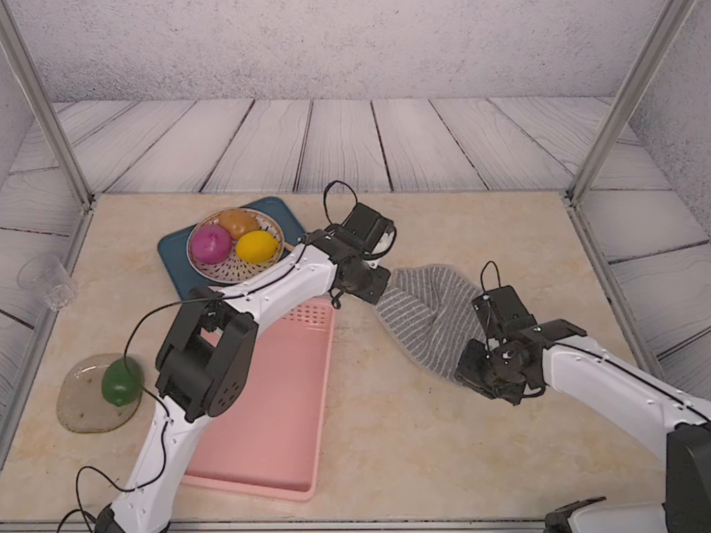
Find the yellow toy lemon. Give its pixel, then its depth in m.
(258, 246), 1.080 m
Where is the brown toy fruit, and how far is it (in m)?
(238, 222), 1.115 m
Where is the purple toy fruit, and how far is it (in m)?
(209, 243), 1.057 m
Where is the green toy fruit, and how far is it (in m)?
(122, 382), 0.873 m
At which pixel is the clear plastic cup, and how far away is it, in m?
(46, 275), 1.048 m
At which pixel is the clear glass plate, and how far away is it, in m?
(83, 405), 0.895 m
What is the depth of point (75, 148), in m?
1.168
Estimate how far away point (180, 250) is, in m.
1.104
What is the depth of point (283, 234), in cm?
111.2
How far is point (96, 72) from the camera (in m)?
1.033
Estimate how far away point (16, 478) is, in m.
0.837
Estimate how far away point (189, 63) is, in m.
1.023
